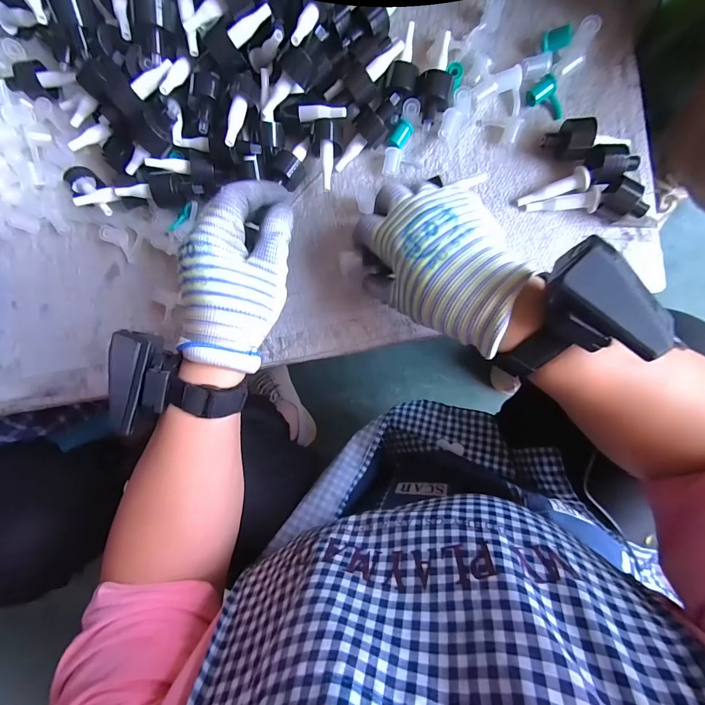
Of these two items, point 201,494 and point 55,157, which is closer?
point 201,494

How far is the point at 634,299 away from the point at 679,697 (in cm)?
16.7

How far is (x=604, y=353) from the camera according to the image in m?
0.199

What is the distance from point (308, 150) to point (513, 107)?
19.0cm

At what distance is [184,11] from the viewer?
266mm

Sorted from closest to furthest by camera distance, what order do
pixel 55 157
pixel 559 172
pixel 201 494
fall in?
pixel 201 494, pixel 559 172, pixel 55 157

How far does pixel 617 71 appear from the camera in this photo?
29.5 cm

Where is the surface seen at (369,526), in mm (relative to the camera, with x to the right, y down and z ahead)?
(12, 125, 242)

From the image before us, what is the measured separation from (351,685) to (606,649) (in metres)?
0.113

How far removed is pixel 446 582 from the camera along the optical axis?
190mm

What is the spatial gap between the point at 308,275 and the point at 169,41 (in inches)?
8.47

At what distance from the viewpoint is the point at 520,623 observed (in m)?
0.157

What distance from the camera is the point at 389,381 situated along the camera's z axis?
74.4cm

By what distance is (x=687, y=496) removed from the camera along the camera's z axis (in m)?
0.204

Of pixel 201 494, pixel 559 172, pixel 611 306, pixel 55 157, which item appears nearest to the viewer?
pixel 611 306

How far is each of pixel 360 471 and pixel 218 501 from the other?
162 mm

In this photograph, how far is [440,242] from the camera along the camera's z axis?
0.230 m

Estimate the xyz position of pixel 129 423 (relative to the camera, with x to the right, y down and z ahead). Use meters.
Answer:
(-0.159, 0.051, 0.241)

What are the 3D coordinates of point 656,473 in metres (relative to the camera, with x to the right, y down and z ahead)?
(0.208, 0.083, 0.231)

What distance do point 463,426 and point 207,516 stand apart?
0.284m

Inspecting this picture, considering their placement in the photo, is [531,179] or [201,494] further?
[531,179]

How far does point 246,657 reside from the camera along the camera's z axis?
0.195 m

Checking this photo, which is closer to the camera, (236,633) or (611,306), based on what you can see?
(611,306)
